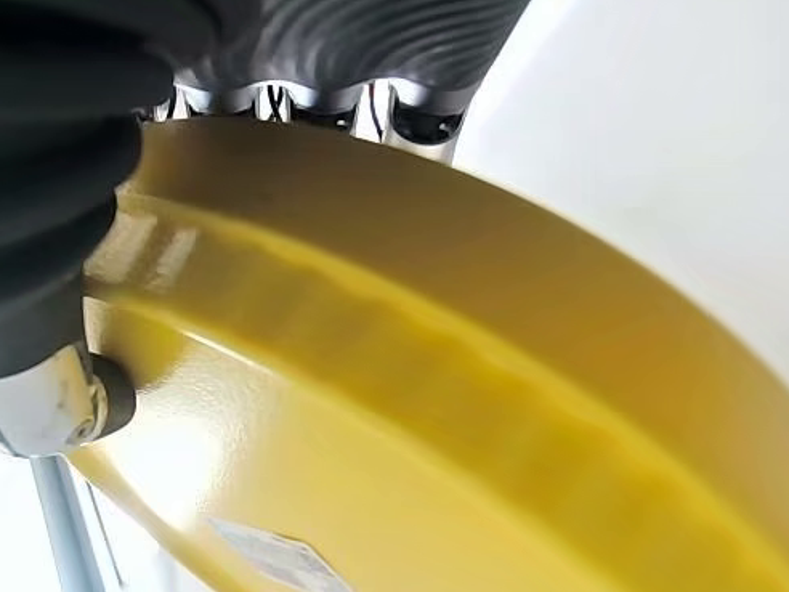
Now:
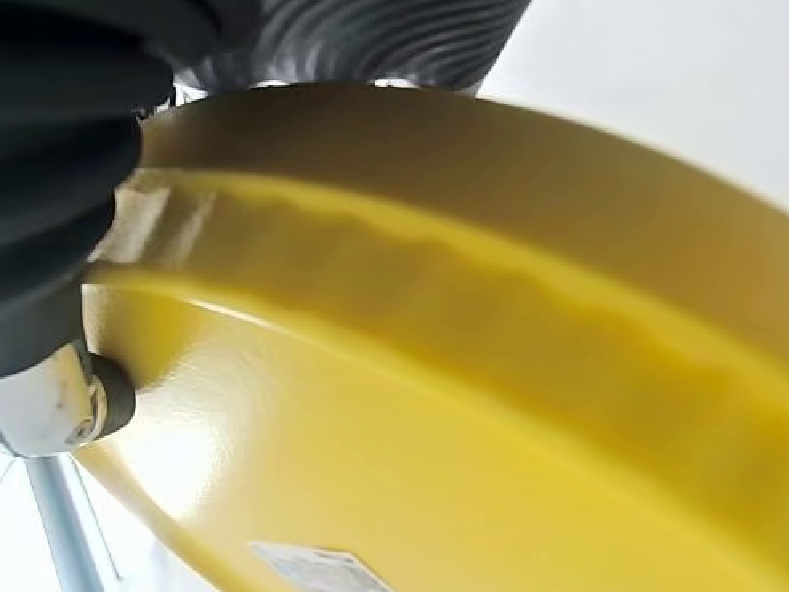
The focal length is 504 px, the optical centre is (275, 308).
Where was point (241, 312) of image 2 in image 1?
moved
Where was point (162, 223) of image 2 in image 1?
moved
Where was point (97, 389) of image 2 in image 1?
on the gripper
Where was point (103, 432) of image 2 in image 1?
on the gripper
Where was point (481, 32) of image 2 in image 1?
on the gripper
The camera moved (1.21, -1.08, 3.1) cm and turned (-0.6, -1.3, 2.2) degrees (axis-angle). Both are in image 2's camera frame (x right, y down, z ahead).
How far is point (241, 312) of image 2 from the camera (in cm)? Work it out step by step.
Match in image 1: it moved, so can't triangulate
Depth ≈ 6.5 cm
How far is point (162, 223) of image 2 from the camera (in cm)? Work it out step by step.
Match in image 1: it moved, so can't triangulate
Depth ≈ 7.6 cm
